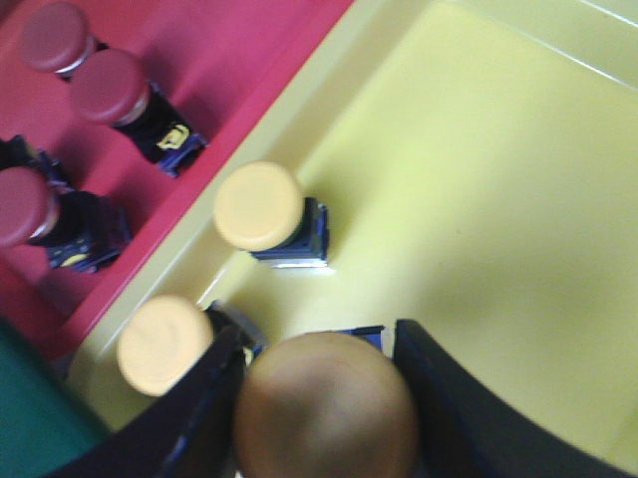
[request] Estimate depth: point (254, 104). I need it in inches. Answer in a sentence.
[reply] I'd say 10.5 inches.
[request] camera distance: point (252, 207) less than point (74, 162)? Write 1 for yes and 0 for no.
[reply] 1
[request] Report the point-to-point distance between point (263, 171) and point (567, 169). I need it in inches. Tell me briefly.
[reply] 6.2 inches
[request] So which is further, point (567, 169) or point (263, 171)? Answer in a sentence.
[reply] That would be point (567, 169).
